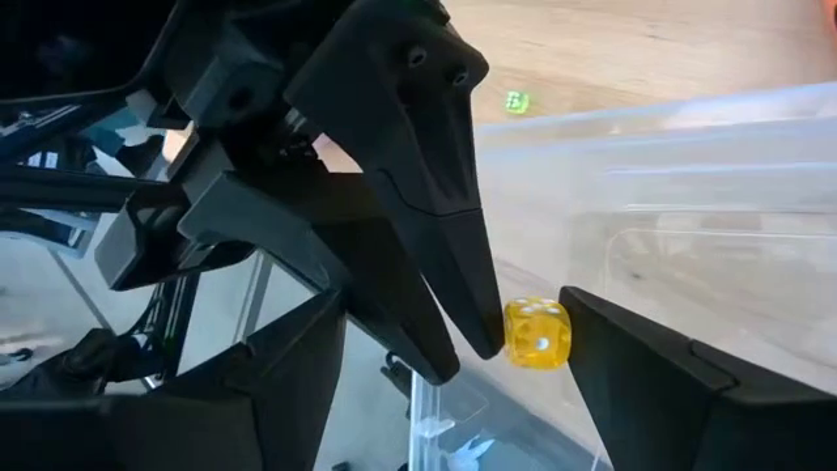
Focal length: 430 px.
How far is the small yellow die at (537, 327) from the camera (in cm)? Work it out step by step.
Physical size ≈ 1.7 cm
Edge pixels: (537, 297), (537, 369)
Apparent size = 369 - 297 = 72 px
Distance from the camera = focal length · physical size / apparent size = 430 · 1.7 / 72 = 10.2 cm
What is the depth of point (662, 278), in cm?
26.8
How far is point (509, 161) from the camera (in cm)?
33.2
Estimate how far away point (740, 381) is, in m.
0.061
